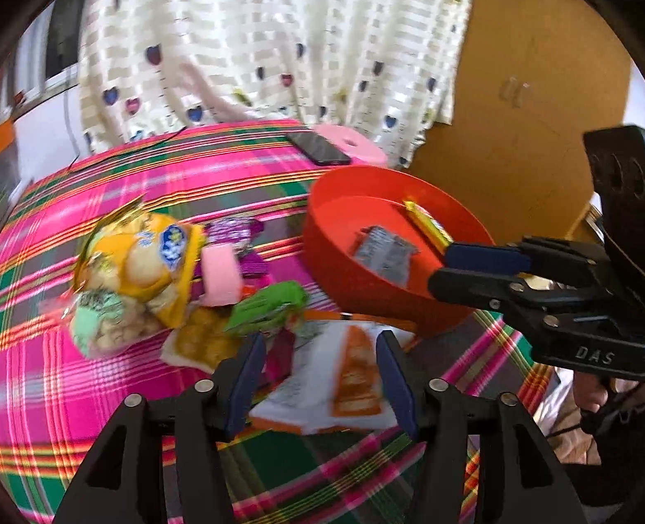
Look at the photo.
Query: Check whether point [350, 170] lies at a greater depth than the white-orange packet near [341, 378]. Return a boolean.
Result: True
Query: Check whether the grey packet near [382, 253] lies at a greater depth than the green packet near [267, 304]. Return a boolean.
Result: True
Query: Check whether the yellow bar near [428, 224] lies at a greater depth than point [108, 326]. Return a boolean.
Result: True
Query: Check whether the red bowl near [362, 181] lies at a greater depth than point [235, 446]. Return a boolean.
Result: True
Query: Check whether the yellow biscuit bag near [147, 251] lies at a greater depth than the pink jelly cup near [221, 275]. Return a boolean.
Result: False
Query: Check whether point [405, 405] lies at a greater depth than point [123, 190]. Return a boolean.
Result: False
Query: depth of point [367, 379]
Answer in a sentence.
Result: Point [367, 379] is at a depth of 123mm.
